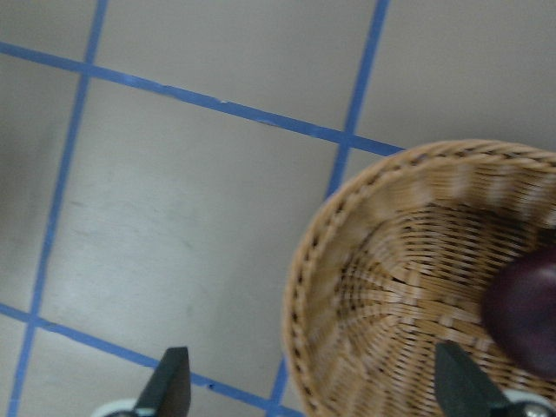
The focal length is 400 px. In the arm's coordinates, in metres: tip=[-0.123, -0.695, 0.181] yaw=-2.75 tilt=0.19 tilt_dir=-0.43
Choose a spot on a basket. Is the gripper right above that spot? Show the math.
Basket: pixel (400, 254)
Spot straight below the gripper: (321, 290)
Gap right in the picture: about 0.062 m
Gap up in the picture: about 0.024 m
Picture right, in the arm's axes = (cos(yaw), sin(yaw)) = (cos(-2.75), sin(-2.75)) = (-0.924, -0.382)
Picture up, in the arm's axes = (-sin(yaw), cos(yaw)) = (0.382, -0.924)
Move = gap right * picture right + gap up * picture up = 0.062 * (-0.924, -0.382) + 0.024 * (0.382, -0.924) = (-0.048, -0.046) m
Goal = tip + move = (-0.123, -0.695) + (-0.048, -0.046) = (-0.171, -0.741) m
Length of the move = sqrt((-0.048)^2 + (-0.046)^2) = 0.066 m
Lined up (within 0.02 m)? 0.066 >= 0.02, so no
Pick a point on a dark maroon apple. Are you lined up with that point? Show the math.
Dark maroon apple: pixel (519, 299)
Spot straight below the gripper: (321, 290)
Gap right in the picture: about 0.134 m
Gap up in the picture: about -0.006 m
Picture right, in the arm's axes = (cos(yaw), sin(yaw)) = (cos(-2.75), sin(-2.75)) = (-0.924, -0.382)
Picture up, in the arm's axes = (-sin(yaw), cos(yaw)) = (0.382, -0.924)
Move = gap right * picture right + gap up * picture up = 0.134 * (-0.924, -0.382) + (-0.006) * (0.382, -0.924) = (-0.126, -0.046) m
Goal = tip + move = (-0.123, -0.695) + (-0.126, -0.046) = (-0.249, -0.741) m
Length of the move = sqrt((-0.126)^2 + (-0.046)^2) = 0.134 m
Lined up (within 0.02 m)? 0.134 >= 0.02, so no
